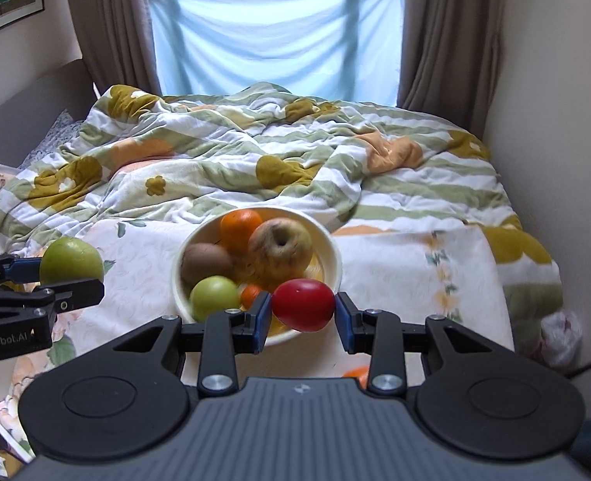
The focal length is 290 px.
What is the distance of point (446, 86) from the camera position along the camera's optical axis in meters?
1.064

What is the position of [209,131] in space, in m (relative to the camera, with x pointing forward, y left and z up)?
(0.891, 0.288, 0.362)

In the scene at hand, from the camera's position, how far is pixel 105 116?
35.58 inches

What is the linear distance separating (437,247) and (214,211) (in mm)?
522

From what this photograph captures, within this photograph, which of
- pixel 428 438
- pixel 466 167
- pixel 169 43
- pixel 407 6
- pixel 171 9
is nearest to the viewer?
pixel 428 438

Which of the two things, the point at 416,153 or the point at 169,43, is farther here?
the point at 169,43

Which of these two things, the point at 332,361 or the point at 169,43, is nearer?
the point at 332,361

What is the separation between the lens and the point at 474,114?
3.471 feet

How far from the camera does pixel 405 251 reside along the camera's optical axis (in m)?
0.375

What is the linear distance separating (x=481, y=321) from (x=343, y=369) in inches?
7.00

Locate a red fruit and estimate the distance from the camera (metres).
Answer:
(304, 305), 0.129 metres

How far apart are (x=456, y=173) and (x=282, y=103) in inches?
28.42

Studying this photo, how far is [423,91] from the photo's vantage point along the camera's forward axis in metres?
1.111

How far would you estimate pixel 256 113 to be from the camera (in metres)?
1.012

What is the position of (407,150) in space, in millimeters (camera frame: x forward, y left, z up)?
(824, -347, 277)

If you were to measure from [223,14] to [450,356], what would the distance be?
1.586m

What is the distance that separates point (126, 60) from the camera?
1086 mm

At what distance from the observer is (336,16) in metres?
1.053
